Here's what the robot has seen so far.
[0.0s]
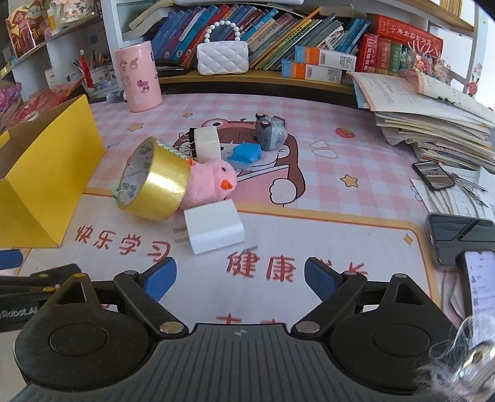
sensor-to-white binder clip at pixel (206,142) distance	264 millimetres
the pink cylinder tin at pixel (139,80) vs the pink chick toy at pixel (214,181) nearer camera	the pink chick toy
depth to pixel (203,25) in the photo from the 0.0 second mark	461 millimetres
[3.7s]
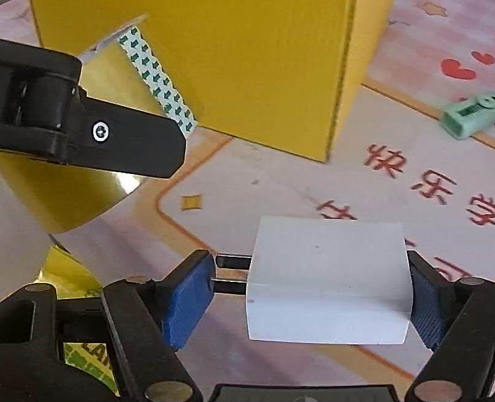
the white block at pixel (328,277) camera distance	119 millimetres
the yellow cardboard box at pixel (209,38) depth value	252 millimetres
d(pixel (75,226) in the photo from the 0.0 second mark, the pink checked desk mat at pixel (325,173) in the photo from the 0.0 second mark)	343 millimetres
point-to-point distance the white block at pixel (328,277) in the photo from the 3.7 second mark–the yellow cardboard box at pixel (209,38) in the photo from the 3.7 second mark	180 millimetres
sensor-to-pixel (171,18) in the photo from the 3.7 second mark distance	251 millimetres
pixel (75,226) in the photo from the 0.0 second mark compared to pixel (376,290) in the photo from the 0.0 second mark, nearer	pixel (376,290) in the photo from the 0.0 second mark
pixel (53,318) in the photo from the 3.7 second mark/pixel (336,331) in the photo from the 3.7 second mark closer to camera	pixel (53,318) in the photo from the 3.7 second mark
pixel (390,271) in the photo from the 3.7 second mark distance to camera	118 millimetres
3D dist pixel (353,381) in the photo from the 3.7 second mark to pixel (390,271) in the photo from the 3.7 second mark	106 millimetres
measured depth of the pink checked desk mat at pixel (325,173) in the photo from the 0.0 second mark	297 millimetres
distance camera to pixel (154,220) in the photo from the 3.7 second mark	261 millimetres
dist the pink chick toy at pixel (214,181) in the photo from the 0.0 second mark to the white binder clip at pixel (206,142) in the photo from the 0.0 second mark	57 millimetres
